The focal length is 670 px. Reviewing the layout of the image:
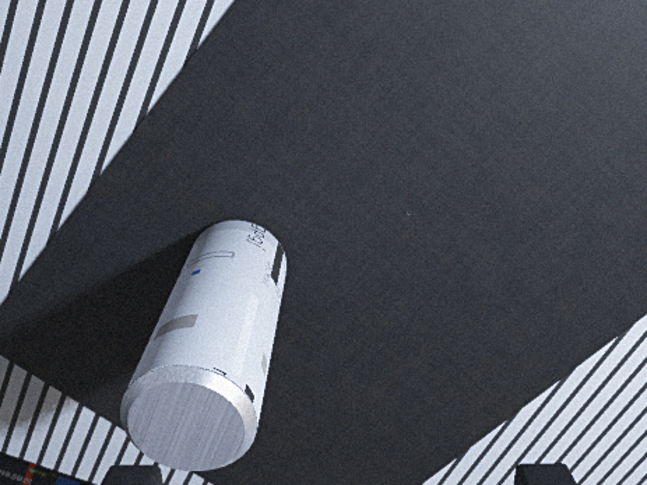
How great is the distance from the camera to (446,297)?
0.383 meters

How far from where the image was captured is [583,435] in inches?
16.88

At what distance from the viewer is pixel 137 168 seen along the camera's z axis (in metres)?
0.355

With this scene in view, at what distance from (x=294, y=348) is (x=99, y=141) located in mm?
161

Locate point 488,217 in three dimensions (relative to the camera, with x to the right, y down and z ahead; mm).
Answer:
(89, -14, 359)

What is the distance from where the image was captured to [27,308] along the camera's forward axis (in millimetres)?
399

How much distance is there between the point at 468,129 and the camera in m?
0.338

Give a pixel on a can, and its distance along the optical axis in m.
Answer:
(208, 352), 0.259 m

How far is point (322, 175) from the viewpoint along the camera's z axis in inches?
13.88

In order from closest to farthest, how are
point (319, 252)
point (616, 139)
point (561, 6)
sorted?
point (561, 6) < point (616, 139) < point (319, 252)

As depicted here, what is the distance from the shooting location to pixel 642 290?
0.376 m

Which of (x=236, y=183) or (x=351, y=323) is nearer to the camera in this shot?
(x=236, y=183)

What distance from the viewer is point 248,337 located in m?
0.281

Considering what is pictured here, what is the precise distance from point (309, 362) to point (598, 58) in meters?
0.232

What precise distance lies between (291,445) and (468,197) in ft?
0.667

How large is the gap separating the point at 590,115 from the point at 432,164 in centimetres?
8.1

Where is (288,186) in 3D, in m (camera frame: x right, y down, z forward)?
(-0.018, -0.030, 0.356)

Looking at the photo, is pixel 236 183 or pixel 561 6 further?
pixel 236 183
